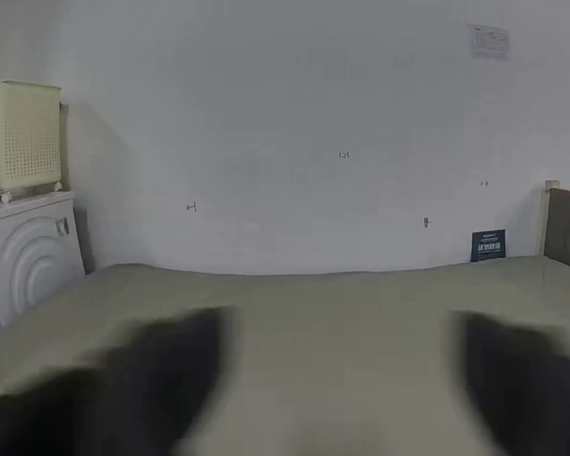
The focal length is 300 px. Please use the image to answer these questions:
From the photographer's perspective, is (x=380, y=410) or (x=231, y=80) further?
(x=231, y=80)

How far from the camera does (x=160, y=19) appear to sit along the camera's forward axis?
108.4 cm

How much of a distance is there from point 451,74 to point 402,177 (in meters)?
0.486

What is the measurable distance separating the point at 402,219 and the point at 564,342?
0.764 meters

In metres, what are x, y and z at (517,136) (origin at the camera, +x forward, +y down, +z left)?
(0.988, -0.374, -0.995)

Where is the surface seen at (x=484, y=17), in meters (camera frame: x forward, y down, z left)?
(0.881, -0.907, -0.835)

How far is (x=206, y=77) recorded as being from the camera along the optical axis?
1.120m

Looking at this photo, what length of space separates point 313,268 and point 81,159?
1.242 m

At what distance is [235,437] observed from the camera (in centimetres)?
46.5

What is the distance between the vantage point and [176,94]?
115.4 cm

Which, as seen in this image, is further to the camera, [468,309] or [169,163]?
[169,163]

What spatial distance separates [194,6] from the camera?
1.050m

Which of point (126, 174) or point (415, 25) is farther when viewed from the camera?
point (126, 174)

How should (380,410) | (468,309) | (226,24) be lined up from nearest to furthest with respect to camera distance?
1. (380,410)
2. (468,309)
3. (226,24)

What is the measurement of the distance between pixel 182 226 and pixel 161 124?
1.445 feet

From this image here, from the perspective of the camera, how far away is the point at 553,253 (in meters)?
0.926

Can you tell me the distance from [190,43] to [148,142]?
45.6 cm

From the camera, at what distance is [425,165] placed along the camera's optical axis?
1083mm

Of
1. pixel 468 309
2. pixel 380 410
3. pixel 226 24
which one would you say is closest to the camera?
pixel 380 410

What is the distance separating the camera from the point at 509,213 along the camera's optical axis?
1073 millimetres

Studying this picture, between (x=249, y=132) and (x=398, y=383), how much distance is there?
0.993 m

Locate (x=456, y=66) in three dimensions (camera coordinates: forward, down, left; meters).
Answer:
(0.966, -0.657, -0.685)

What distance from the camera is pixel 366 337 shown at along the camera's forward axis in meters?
0.742
